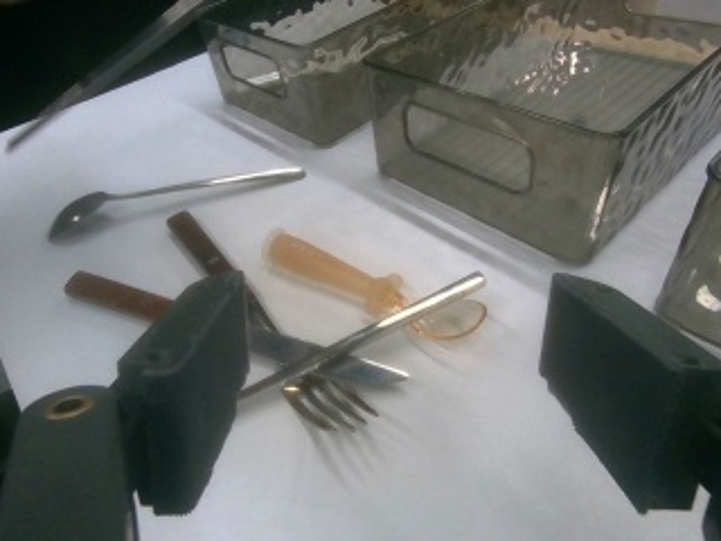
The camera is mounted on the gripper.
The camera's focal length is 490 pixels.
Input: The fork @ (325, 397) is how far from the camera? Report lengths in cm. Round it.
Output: 21 centimetres
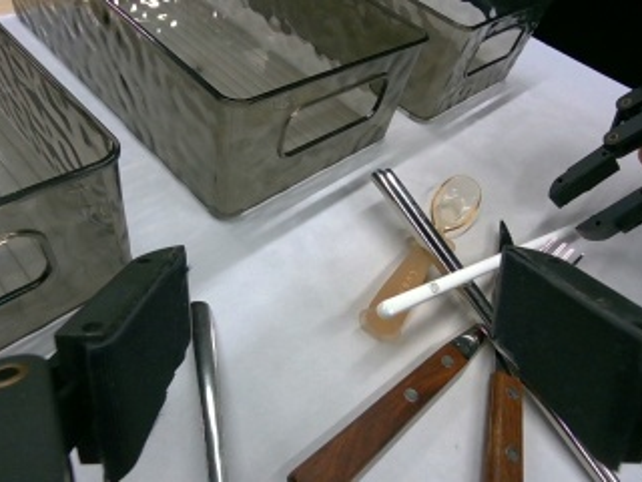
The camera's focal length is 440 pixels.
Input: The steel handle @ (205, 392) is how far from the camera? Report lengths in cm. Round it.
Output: 18 centimetres
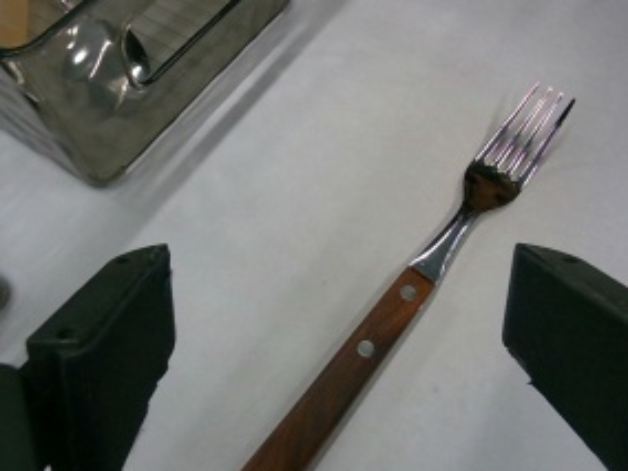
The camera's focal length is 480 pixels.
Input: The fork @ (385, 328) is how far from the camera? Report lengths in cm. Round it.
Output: 17 centimetres
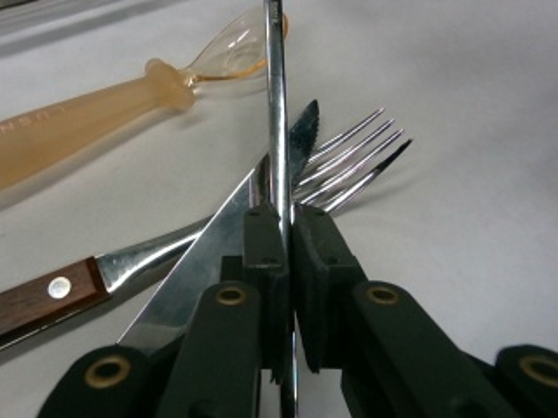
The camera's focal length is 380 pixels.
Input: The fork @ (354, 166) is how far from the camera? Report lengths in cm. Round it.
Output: 14 centimetres
